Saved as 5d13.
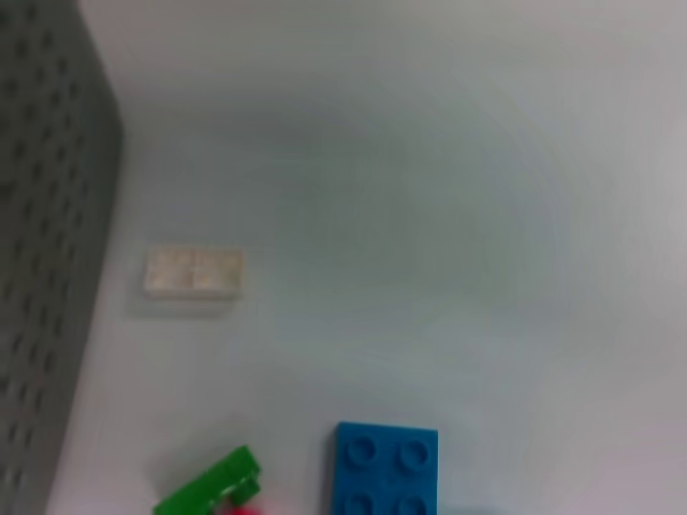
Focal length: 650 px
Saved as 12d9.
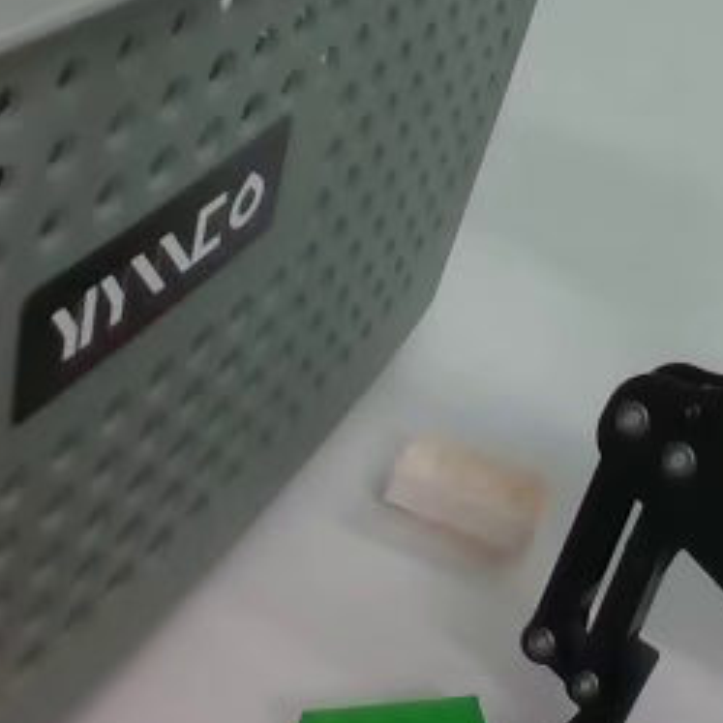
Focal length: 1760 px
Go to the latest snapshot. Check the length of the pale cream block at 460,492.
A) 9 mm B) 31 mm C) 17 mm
B) 31 mm

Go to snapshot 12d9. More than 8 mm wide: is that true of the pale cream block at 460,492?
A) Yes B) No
A) Yes

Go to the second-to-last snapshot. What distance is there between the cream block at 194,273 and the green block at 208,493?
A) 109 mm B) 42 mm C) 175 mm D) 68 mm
D) 68 mm

